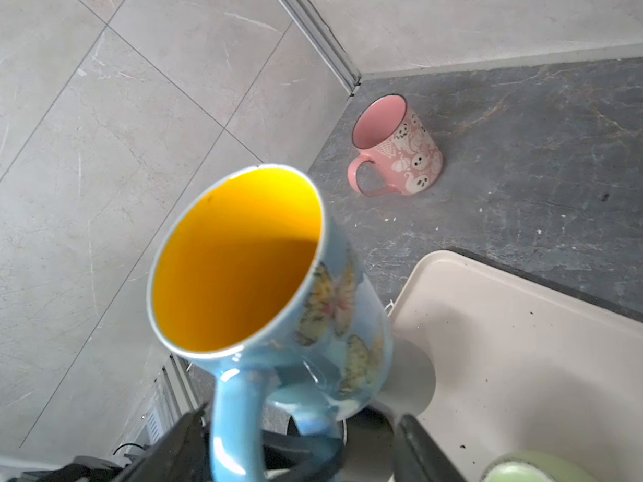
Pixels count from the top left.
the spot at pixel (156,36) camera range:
59.7 centimetres
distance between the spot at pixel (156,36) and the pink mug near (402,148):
47.8 centimetres
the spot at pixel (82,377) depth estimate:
67.9 centimetres
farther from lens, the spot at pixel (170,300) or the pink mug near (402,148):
the pink mug near (402,148)
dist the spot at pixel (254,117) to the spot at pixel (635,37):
60.5 centimetres
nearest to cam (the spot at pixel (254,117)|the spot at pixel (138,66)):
the spot at pixel (138,66)
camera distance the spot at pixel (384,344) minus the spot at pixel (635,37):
-27.5 centimetres
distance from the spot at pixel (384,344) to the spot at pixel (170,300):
10.2 centimetres
